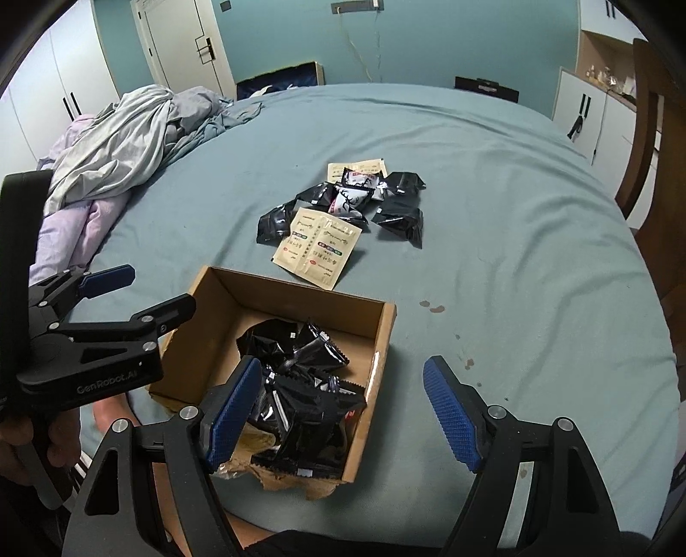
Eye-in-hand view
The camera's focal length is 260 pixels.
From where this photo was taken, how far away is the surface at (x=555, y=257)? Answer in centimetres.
It's about 27.0 cm away.
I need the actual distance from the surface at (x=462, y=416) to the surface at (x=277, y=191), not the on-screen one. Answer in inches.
16.1 in or so.
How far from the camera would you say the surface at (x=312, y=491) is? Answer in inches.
Its depth is about 5.0 in.
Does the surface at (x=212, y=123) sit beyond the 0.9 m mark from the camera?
no
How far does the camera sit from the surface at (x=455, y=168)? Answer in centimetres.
That's 39.1 cm.
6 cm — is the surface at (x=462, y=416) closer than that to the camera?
no
